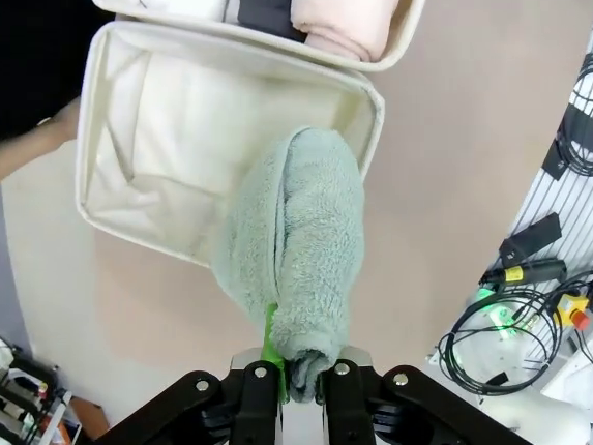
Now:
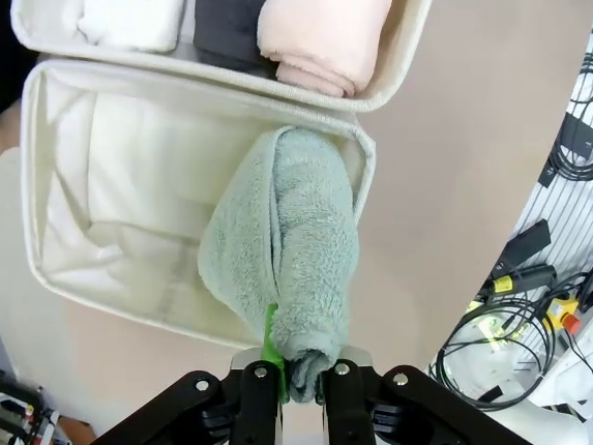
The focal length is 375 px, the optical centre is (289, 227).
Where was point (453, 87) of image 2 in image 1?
[462, 70]
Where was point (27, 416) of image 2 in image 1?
[40, 393]
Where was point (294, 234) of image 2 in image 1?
moved
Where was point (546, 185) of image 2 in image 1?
[557, 178]
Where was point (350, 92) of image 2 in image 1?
[365, 59]
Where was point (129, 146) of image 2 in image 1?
[174, 107]
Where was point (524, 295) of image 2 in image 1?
[535, 286]
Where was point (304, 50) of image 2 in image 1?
[328, 21]
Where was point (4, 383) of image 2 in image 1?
[20, 359]
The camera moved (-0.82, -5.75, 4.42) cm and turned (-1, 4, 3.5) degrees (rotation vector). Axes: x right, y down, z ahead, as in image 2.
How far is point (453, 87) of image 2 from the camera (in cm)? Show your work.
In image 1: (462, 70)
Lens distortion: too large to triangulate
Depth ≈ 35.6 cm
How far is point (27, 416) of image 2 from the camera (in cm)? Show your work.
In image 1: (40, 393)
Lens distortion: too large to triangulate
Depth ≈ 190.4 cm
